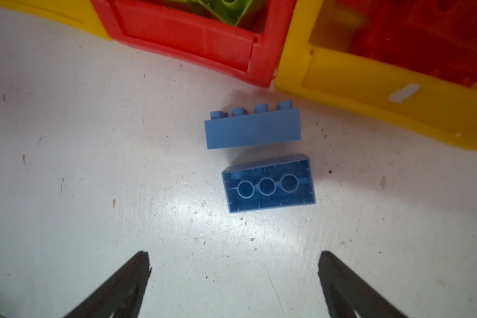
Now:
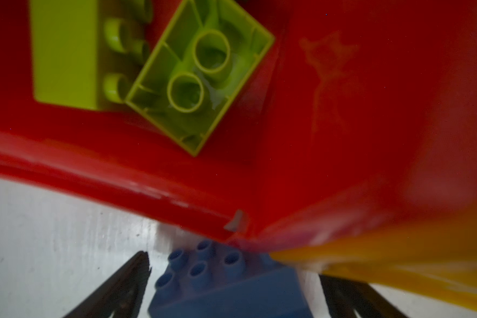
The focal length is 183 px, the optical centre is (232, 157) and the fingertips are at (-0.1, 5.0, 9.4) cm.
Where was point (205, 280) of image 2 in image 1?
[241, 111]
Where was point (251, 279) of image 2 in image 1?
[271, 112]
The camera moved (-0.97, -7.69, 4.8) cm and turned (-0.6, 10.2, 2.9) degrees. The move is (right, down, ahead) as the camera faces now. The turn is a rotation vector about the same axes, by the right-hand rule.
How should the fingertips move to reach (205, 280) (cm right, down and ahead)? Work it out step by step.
In image 1: (241, 111)
Lens distortion: small
Without the rotation = (241, 111) rotated by (0.6, -10.2, -2.9) degrees = (206, 109)
Parallax in y = 109 - 280 = -171 px
Pixels from centre = 109 - 157 = -48 px
Depth = (focal length * move down - pixels from centre * move ahead) / parallax = (183 * (-7.69) - (-48) * 4.8) / (-171) = (-1407.27 - (-230.4)) / (-171) = -1176.87 / (-171) = 6.9 cm
Right of the camera ~ -1.0 cm
Down from the camera ~ 4.3 cm
From the fingertips = (right, down, depth) - fingertips = (-1.0, 4.3, 6.9) - (-0.1, 5.0, 9.4) = (-0.9, -0.7, -2.5) cm
Between the fingers? maybe
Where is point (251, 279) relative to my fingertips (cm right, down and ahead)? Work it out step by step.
In image 1: (271, 112)
Lens distortion: small
Without the rotation = (271, 112) rotated by (0.6, -10.2, -2.9) degrees = (236, 110)
Parallax in y = 110 - 279 = -169 px
Pixels from centre = 110 - 157 = -47 px
Depth = (focal length * move down - pixels from centre * move ahead) / parallax = (183 * (-7.69) - (-47) * 4.8) / (-169) = (-1407.27 - (-225.6)) / (-169) = -1181.67 / (-169) = 7.0 cm
Right of the camera ~ 0.8 cm
Down from the camera ~ 4.4 cm
From the fingertips = (right, down, depth) - fingertips = (0.8, 4.4, 7.0) - (-0.1, 5.0, 9.4) = (0.9, -0.6, -2.4) cm
Between the fingers? maybe
